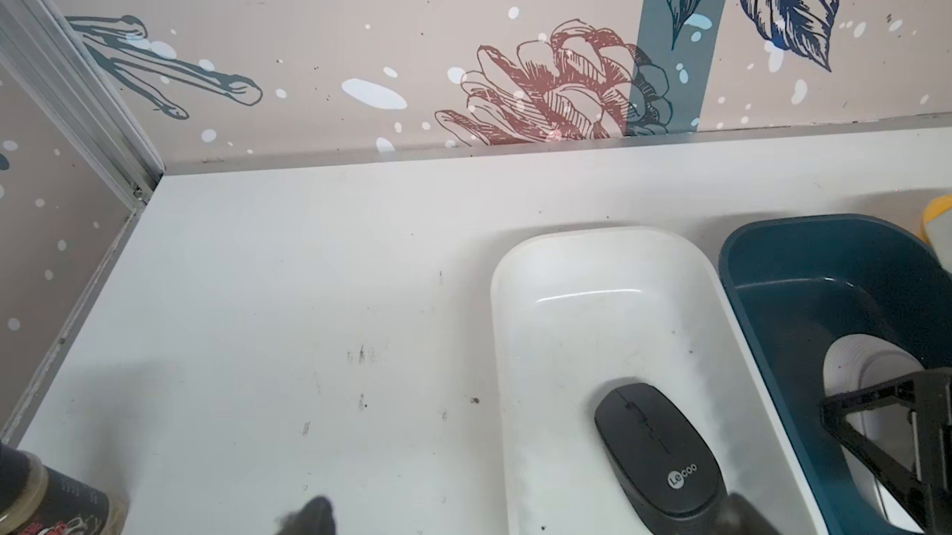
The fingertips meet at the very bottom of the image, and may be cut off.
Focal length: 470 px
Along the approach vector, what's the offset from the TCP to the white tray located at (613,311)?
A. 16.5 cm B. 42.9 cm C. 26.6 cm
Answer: C
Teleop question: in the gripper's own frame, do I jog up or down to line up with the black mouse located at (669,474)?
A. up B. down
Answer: B
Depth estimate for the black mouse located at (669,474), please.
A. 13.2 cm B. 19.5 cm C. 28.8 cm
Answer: C
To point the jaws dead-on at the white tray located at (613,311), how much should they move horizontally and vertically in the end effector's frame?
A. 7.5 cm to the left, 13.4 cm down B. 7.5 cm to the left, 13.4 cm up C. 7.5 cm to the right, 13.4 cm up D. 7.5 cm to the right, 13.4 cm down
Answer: D
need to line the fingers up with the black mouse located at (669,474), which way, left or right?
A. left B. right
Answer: B
